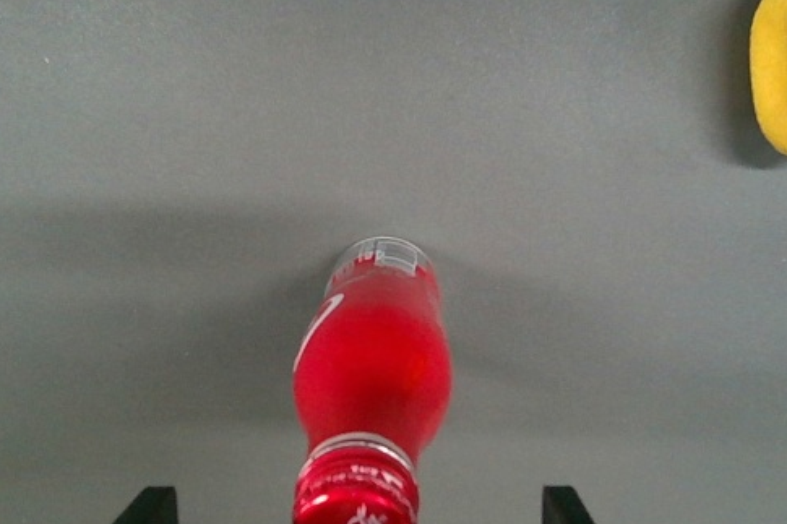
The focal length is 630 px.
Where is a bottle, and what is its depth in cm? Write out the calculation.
Location: (372, 364)
Opposite edges: (297, 411), (443, 412)
Apparent span = sqrt((443 - 297)^2 + (412 - 411)^2) = 146 px
Actual span ≈ 4.1 cm
Depth = focal length * actual span / apparent span = 630 * 4.1 / 146 = 17.7 cm
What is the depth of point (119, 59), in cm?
27.7
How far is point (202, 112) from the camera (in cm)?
28.3
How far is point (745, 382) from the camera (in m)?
0.315
